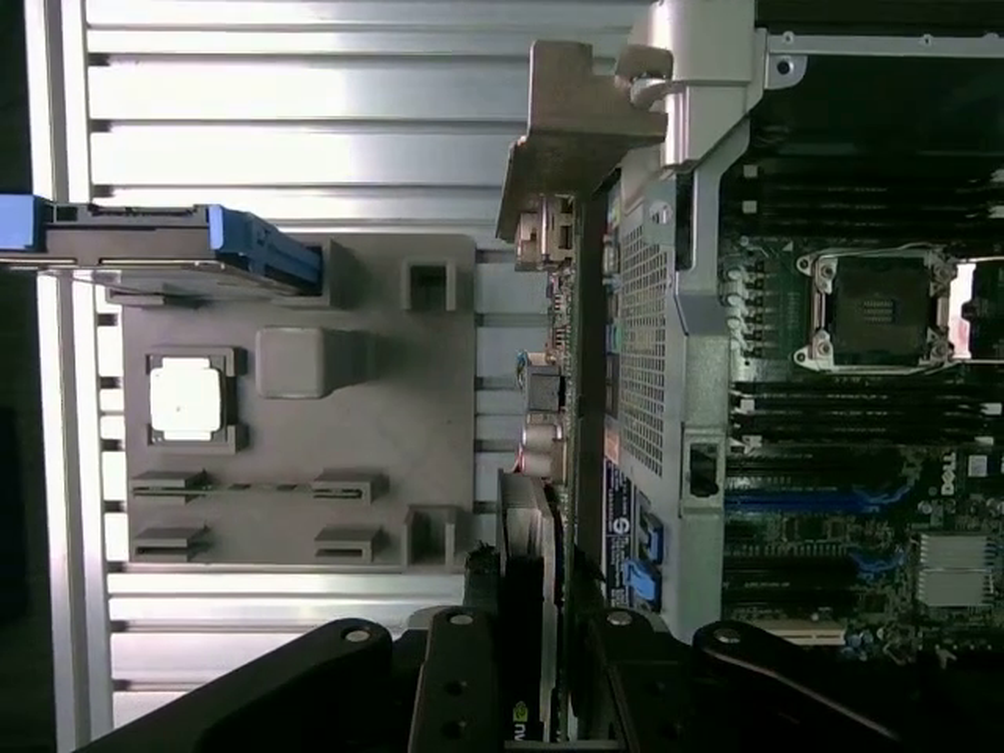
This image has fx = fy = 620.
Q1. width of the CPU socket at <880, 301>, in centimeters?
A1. It measures about 8.2 cm.

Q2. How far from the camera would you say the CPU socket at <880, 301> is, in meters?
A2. 0.370 m or so.

